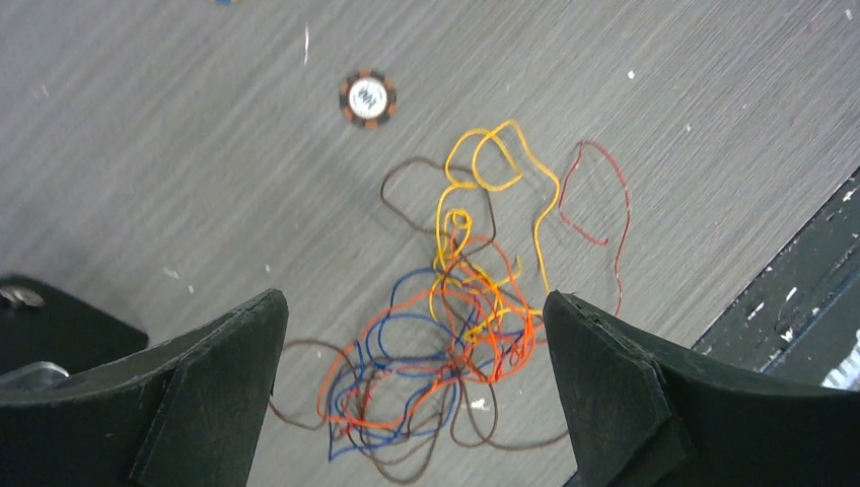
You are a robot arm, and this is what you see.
What's the poker chip @ (368, 95)'s width, in centimeters? Reply in plain English.

Width-wise, the poker chip @ (368, 95) comes in at 3.9 centimeters.

Tell me the distance between the camera and the poker chip @ (368, 95). (Unit: centimeters) Reply in plain English.

From where the picture was taken, the poker chip @ (368, 95) is about 31.1 centimeters away.

